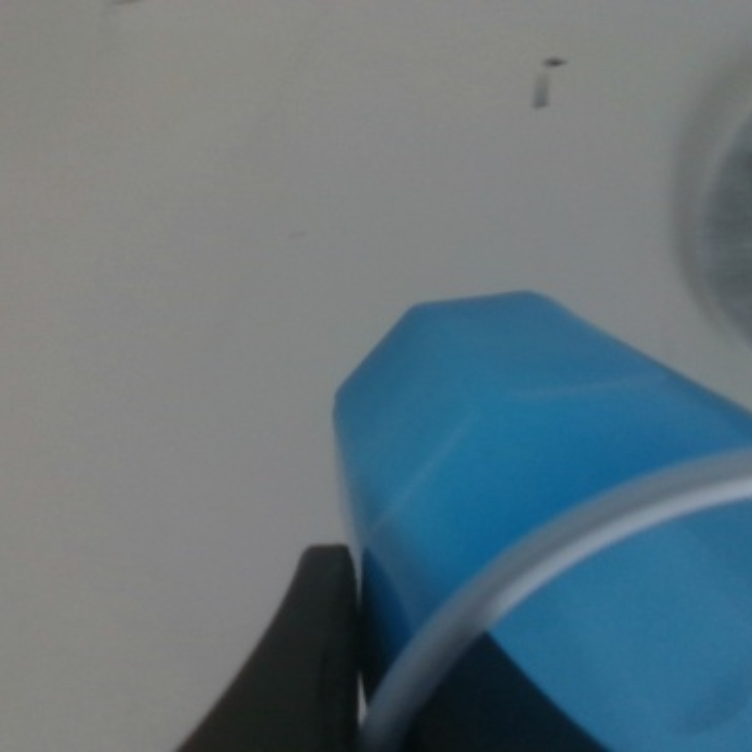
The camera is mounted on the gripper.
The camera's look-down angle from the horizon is 84 degrees.
